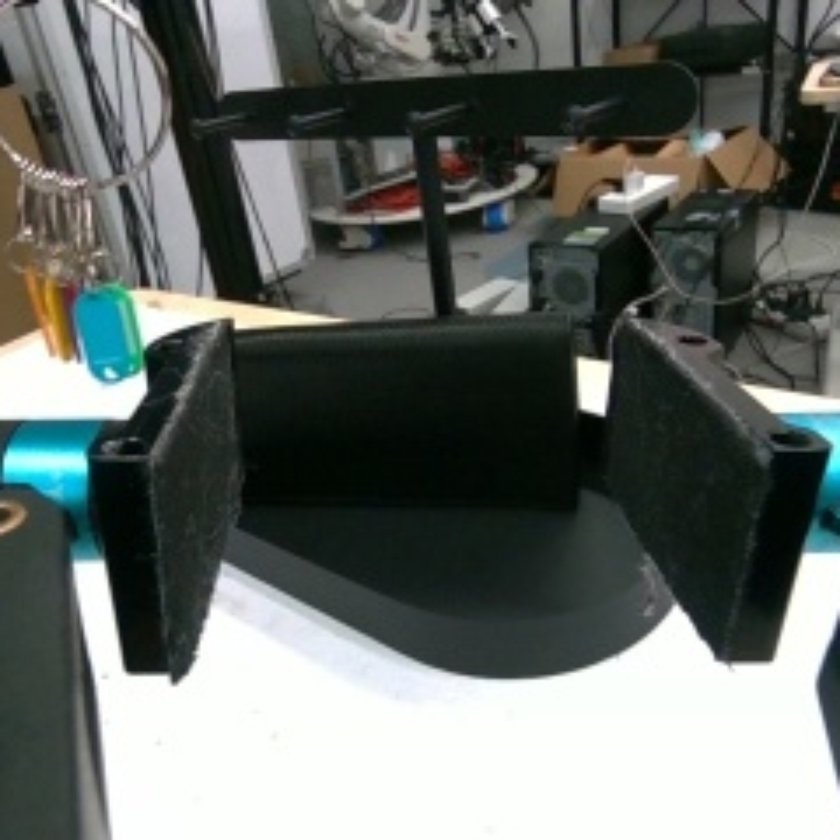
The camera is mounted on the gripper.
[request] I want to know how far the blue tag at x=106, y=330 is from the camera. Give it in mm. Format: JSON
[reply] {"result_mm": 381}
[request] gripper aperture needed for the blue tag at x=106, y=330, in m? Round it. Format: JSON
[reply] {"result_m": 0.03}
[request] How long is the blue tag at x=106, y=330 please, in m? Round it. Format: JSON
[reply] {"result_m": 0.05}
